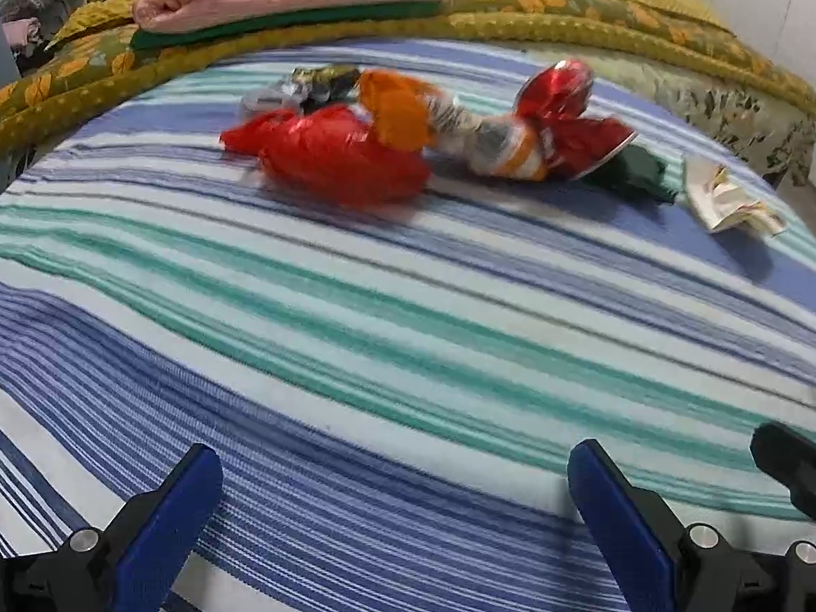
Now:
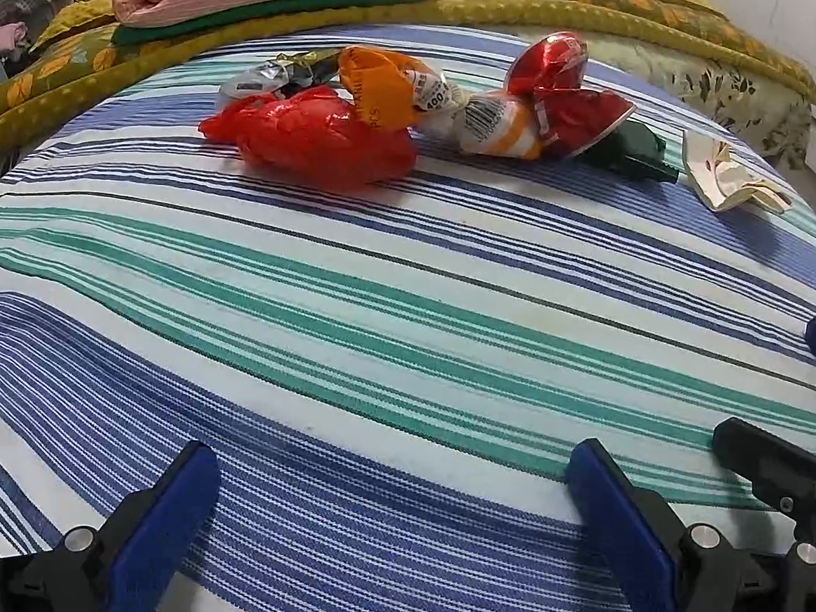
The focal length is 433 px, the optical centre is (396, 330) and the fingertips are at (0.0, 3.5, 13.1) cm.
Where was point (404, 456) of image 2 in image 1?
[414, 452]
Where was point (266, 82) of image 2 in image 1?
[285, 98]
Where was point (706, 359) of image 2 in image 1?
[696, 373]
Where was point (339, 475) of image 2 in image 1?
[354, 469]
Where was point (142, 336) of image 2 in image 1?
[166, 337]
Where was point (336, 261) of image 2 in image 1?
[351, 273]
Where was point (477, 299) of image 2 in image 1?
[484, 312]
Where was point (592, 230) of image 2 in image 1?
[592, 249]
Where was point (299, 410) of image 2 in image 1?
[318, 410]
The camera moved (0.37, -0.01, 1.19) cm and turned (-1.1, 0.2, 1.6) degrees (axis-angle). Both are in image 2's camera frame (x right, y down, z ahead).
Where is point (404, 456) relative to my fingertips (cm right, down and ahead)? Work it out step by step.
Same point in image 1: (414, 452)
Lens distortion: small
Corrected for the turn = (414, 452) rotated by (1.1, -0.2, -1.6) degrees = (416, 443)
Shift in y = 443 - 456 = -13 px
Pixels from centre = 443 - 330 = 113 px
Depth = (focal length * move down - pixels from centre * move ahead) / shift = (433 * (-0.01) - 113 * 1.19) / (-13) = (-4.33 - 134.47) / (-13) = -138.8 / (-13) = 10.7 cm
Right of the camera = (x - centre x) * depth / focal length = (404 - 396) * 10.7 / 433 = 0.2 cm
Down from the camera = (y - centre y) * depth / focal length = (456 - 330) * 10.7 / 433 = 3.1 cm
From the fingertips = (right, down, depth) - fingertips = (0.2, 3.1, 10.7) - (0.0, 3.5, 13.1) = (0.2, -0.4, -2.4) cm
Would the fingertips close on that exact spot? yes
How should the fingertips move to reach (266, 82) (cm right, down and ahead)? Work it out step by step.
Same point in image 1: (285, 98)
Lens distortion: too large to triangulate
Estimated depth ~ 20.4 cm
Right of the camera ~ -7.3 cm
Down from the camera ~ -13.8 cm
From the fingertips = (right, down, depth) - fingertips = (-7.3, -13.8, 20.4) - (0.0, 3.5, 13.1) = (-7.3, -17.3, 7.3) cm
Would the fingertips close on that exact spot? no
